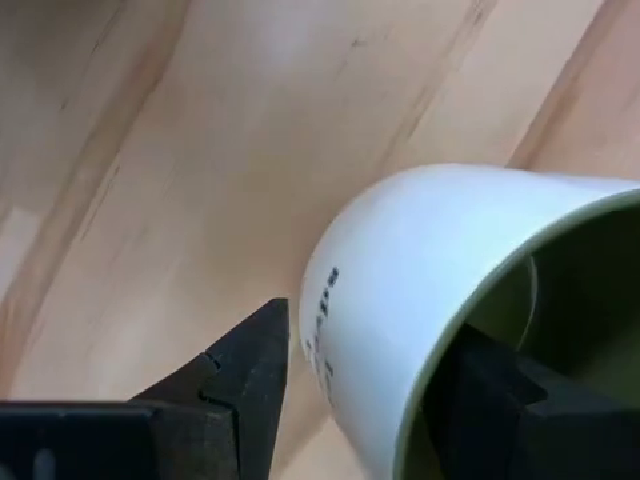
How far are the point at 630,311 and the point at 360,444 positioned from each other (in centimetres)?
9.4

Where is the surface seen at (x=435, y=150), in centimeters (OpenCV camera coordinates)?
(4.2, -3.3, 15.7)

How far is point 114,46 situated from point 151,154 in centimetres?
3.4

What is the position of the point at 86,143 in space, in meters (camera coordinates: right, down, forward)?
(-0.073, -0.030, 0.133)

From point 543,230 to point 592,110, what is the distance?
0.128 metres

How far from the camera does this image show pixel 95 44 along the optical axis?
0.129m

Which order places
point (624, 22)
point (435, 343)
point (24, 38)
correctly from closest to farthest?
1. point (435, 343)
2. point (24, 38)
3. point (624, 22)

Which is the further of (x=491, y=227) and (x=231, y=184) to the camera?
(x=231, y=184)

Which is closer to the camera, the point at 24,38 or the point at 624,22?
the point at 24,38

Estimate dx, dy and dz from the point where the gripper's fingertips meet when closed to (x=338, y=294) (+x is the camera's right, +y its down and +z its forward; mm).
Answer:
(-4, -6, 2)

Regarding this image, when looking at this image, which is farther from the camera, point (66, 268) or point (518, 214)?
point (66, 268)

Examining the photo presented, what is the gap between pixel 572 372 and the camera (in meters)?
0.143

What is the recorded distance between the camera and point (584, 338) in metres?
0.143

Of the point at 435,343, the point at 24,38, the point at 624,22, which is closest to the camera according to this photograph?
the point at 435,343

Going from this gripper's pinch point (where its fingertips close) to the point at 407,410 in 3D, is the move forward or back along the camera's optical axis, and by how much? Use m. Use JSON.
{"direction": "back", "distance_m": 0.037}

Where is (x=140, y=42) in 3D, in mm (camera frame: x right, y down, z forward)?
(-55, -61, 132)

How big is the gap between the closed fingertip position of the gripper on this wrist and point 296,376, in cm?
6.3

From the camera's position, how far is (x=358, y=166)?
153 mm

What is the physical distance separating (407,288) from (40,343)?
0.125 m

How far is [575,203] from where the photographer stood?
0.242 feet

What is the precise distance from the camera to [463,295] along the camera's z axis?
7.2cm

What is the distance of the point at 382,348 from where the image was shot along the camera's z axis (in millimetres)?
84

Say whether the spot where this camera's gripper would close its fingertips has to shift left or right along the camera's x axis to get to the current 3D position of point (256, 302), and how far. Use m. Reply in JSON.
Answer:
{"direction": "left", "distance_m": 0.031}

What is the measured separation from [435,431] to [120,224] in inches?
4.40

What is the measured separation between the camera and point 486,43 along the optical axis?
155 millimetres

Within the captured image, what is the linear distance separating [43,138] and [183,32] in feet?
0.177

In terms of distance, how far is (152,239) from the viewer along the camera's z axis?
142 millimetres
